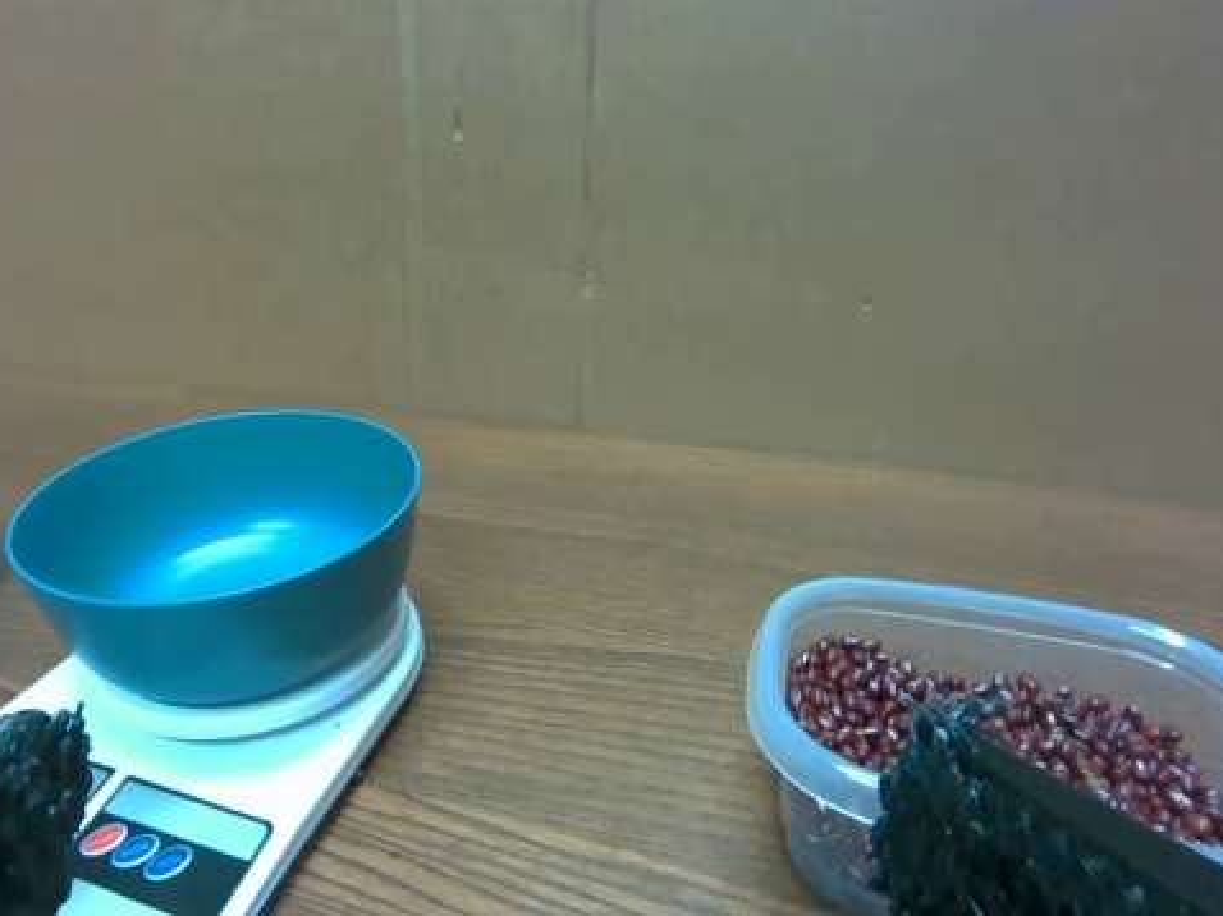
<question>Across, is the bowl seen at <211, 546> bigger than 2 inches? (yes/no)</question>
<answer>yes</answer>
